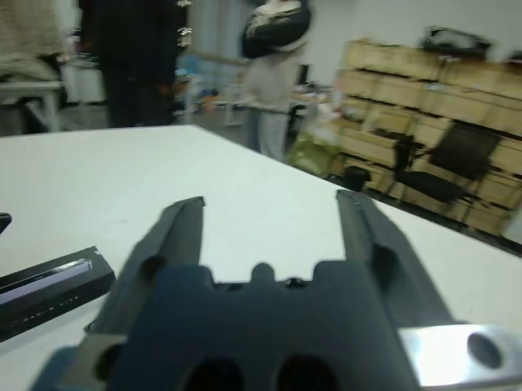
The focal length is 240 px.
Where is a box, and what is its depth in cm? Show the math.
Position in the image: (400, 91)
Opposite edges: (377, 85), (421, 96)
Span in the image = √((421 - 377)² + (96 - 85)²) = 45 px
Physical span ≈ 43.0 cm
Depth = focal length × physical span / span in the image = 240 × 43.0 / 45 = 229.3 cm
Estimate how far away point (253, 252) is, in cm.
34.5
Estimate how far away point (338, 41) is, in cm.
314.9
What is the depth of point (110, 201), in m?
0.377
